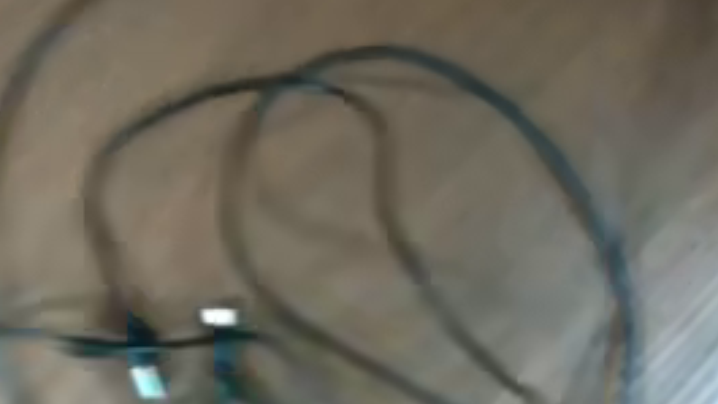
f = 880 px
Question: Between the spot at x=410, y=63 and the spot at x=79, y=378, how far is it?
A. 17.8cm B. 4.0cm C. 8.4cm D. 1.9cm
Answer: A

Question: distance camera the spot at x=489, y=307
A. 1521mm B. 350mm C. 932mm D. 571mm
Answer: B

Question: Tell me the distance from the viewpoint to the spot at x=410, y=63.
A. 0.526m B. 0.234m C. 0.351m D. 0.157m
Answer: C

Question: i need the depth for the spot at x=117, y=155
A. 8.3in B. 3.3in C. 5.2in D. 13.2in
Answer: D

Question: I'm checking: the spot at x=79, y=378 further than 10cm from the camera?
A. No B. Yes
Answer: B

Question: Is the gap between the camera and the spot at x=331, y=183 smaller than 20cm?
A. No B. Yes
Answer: A

